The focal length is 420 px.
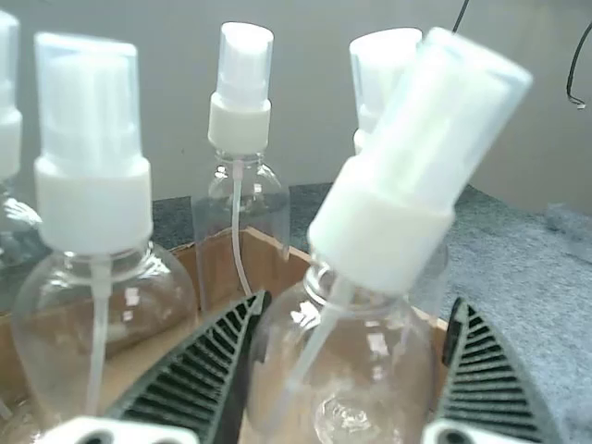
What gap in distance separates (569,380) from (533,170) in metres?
0.48

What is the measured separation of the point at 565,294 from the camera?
284mm

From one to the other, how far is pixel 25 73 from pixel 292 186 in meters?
0.25

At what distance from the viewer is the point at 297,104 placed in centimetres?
41.0

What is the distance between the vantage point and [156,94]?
350 millimetres

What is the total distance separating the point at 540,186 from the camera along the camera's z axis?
639 mm

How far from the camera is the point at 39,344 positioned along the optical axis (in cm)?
9.6

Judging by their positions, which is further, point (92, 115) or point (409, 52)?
point (409, 52)

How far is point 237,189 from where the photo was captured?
168 mm

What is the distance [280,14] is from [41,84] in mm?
327

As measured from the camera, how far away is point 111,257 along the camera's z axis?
0.307 feet

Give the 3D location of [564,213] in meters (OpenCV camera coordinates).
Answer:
(0.234, -0.009, 0.381)

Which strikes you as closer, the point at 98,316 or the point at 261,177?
the point at 98,316

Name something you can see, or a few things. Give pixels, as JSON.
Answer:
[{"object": "tilted bottle", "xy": [370, 305]}]

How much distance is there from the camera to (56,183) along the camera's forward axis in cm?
8.5

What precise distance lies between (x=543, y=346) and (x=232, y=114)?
0.684ft

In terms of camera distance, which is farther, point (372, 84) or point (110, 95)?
point (372, 84)

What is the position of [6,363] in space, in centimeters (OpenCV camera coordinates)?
(-11.1, 5.2, 15.3)
